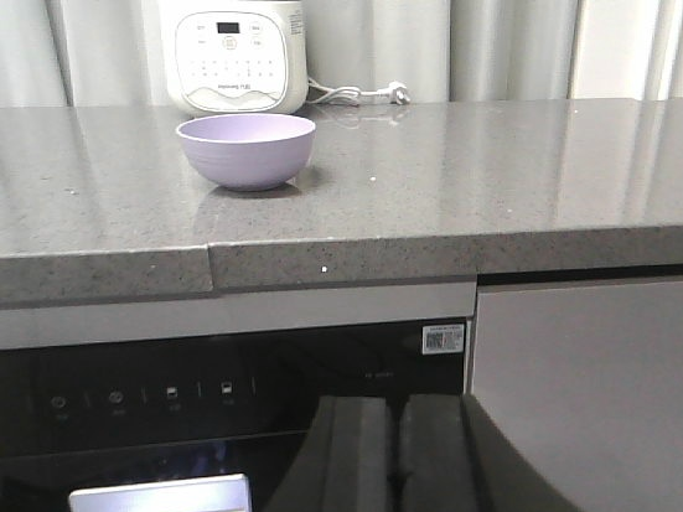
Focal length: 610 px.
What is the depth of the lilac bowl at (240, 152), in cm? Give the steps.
Real size ≈ 11.6 cm
Endpoints: (185, 152), (310, 152)
Size in the image = 310 − 185 = 125 px
Depth = focal length × real size / size in the image = 610 × 11.6 / 125 = 56.6 cm
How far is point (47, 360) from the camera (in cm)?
52.7
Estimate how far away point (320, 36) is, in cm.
103.4
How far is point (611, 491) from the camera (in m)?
0.674
